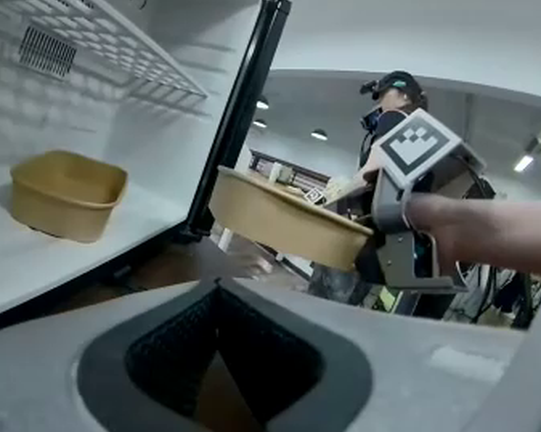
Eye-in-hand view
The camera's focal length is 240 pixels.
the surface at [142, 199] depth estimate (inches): 15
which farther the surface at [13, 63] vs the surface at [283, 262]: surface at [283, 262]
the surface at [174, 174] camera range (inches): 16
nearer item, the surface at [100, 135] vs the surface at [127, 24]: surface at [127, 24]
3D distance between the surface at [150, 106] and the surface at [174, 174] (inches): 5
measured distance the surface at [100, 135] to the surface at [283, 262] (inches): 97
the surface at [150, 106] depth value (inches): 14
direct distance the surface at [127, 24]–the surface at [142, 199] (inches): 11
